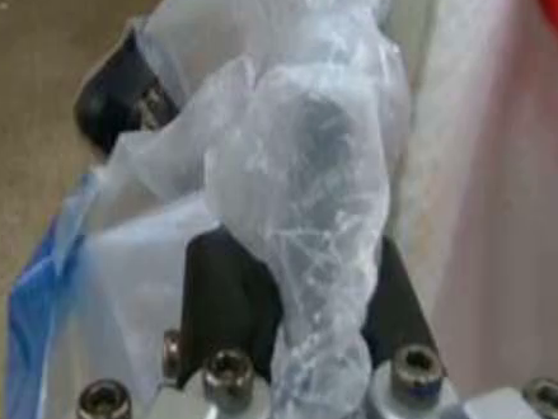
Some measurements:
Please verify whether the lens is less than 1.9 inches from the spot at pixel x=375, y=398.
nope
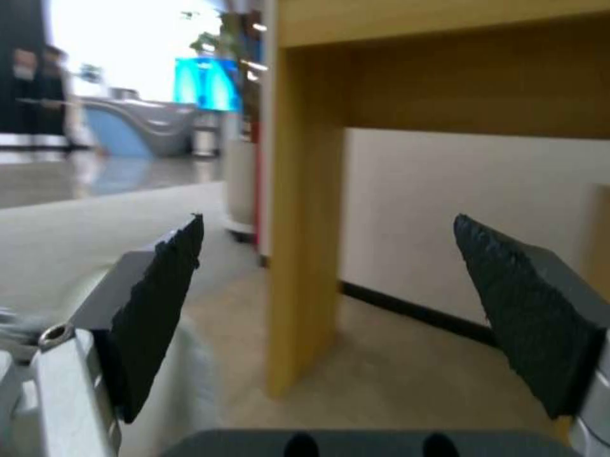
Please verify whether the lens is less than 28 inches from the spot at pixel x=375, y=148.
nope
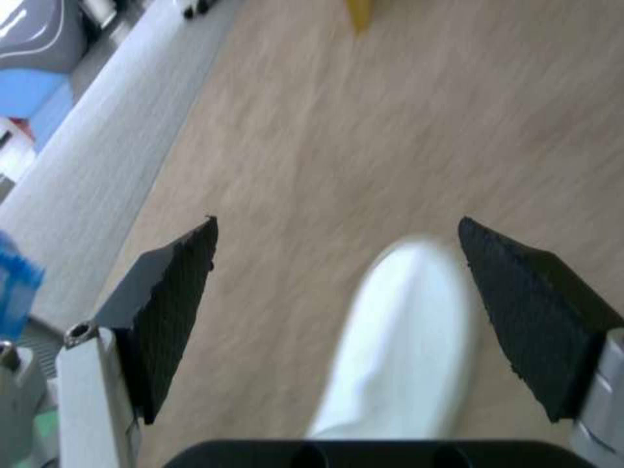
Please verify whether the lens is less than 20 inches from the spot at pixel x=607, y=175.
yep
